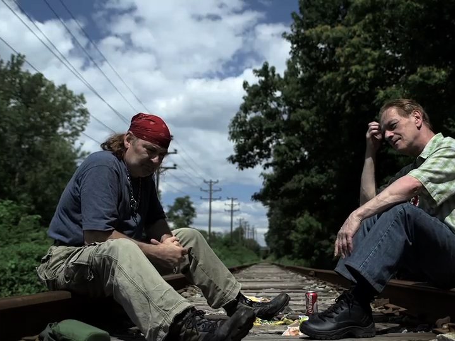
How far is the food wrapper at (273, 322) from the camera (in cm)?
365.8
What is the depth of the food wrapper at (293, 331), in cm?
314.8
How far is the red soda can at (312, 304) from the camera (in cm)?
374.8
